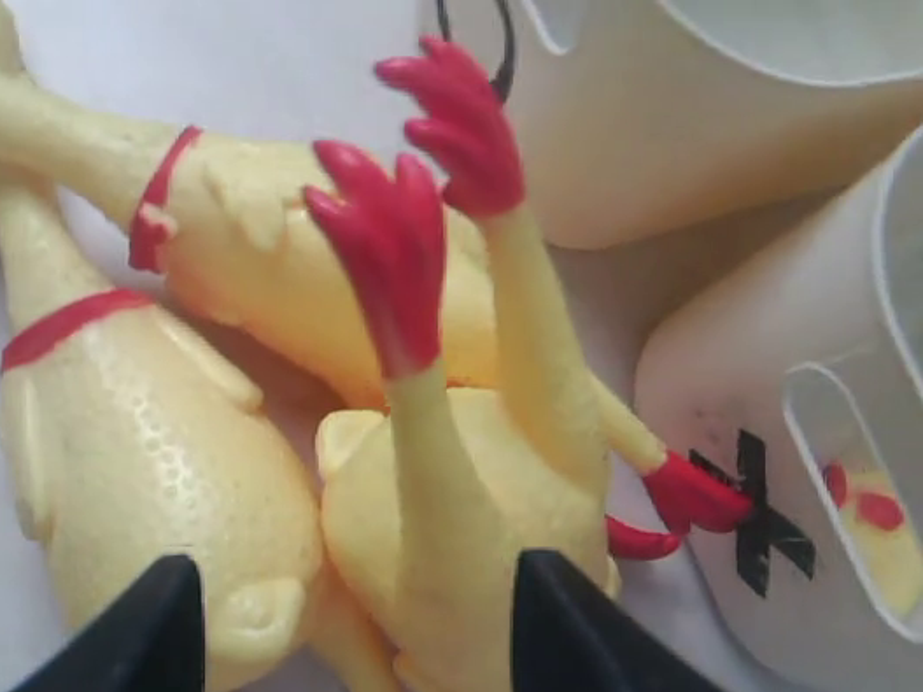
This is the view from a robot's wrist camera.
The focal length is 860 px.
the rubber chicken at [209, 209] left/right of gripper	Left
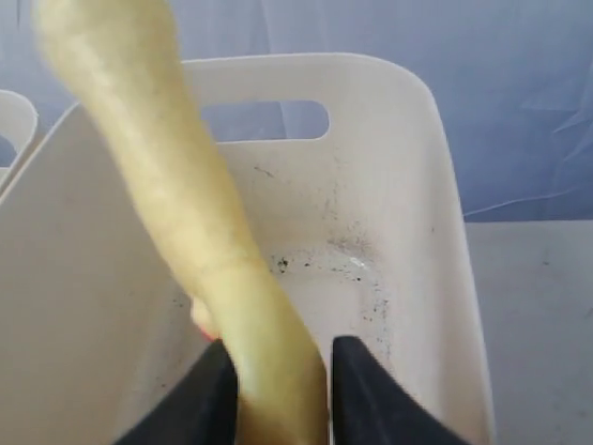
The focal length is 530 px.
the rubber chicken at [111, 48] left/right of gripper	Left
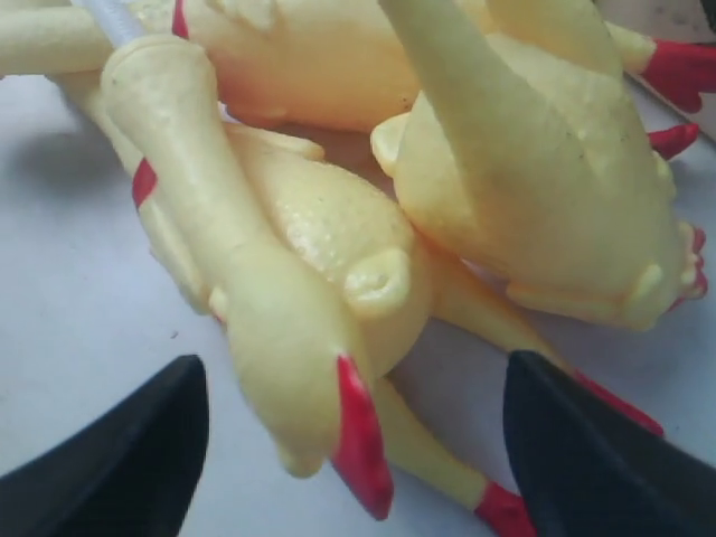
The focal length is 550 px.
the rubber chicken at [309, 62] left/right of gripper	Left
